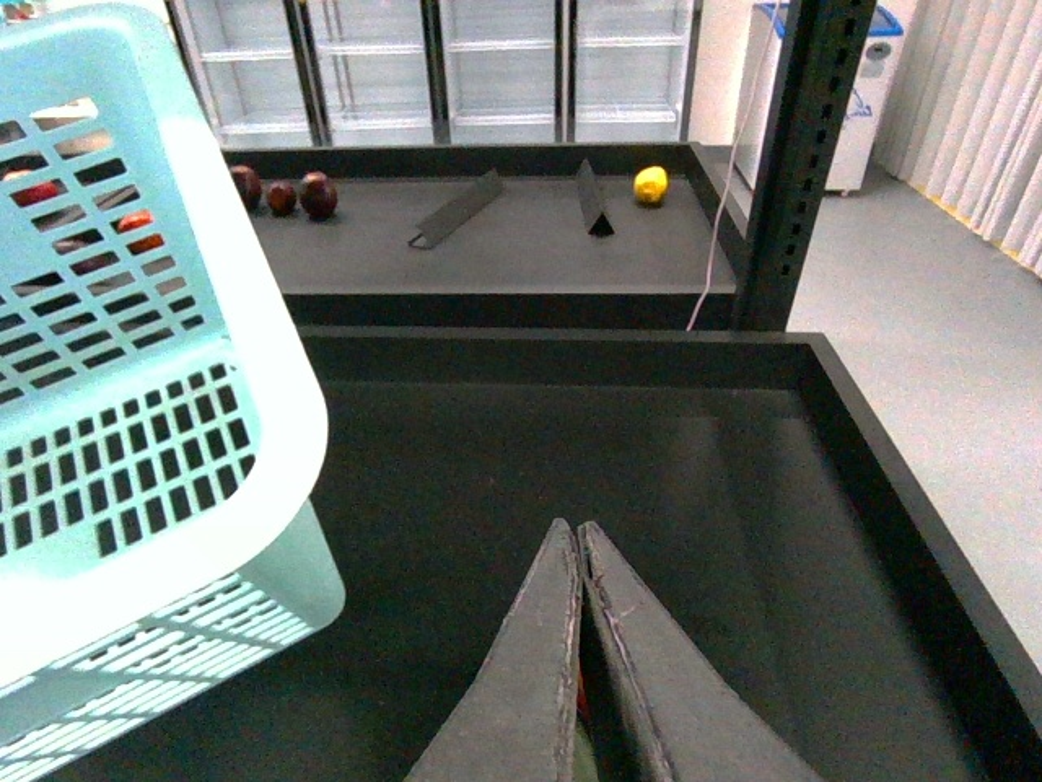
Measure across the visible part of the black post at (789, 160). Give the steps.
Physical size ≈ 7.2 cm
Edges: (764, 153), (828, 171)
Size in the image = √((828 − 764)² + (171 − 153)²) = 66 px
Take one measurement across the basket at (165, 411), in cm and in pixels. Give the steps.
Physical size ≈ 27.0 cm
Edges: (171, 46), (171, 706)
Size in the image = 706 − 46 = 660 px
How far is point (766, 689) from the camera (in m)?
0.50
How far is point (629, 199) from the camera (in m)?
1.32
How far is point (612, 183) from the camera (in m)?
1.40
